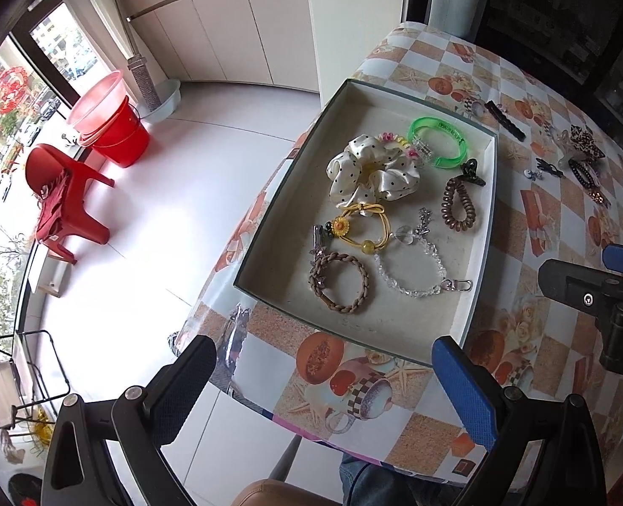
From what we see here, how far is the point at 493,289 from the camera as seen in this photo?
0.754 ft

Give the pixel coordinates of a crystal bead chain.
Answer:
(418,269)

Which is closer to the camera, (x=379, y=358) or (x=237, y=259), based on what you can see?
(x=379, y=358)

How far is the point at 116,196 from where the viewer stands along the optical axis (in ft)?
3.489

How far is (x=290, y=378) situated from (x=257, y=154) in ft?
3.149

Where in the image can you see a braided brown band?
(342, 281)

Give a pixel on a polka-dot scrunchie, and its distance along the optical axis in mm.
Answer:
(372, 171), 246 mm

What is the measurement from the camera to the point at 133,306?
884mm

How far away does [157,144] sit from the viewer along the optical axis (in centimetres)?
112.4

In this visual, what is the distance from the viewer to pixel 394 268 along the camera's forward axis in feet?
0.800

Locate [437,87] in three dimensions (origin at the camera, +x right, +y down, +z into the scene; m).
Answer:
(0.195, -0.265, 0.318)

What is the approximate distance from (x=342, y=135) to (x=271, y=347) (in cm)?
25.1

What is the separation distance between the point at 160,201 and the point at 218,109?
1.776 feet

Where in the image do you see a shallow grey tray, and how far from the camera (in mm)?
(477, 265), 217 mm

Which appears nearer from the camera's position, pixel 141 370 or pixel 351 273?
pixel 351 273

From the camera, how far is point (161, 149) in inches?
43.51

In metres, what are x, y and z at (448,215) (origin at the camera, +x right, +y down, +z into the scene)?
(0.143, -0.040, 0.245)

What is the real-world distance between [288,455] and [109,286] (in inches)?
40.20

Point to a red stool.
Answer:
(66, 197)

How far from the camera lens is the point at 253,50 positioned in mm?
840

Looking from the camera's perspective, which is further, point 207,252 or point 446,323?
point 207,252

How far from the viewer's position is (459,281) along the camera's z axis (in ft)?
0.734

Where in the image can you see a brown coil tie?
(458, 204)
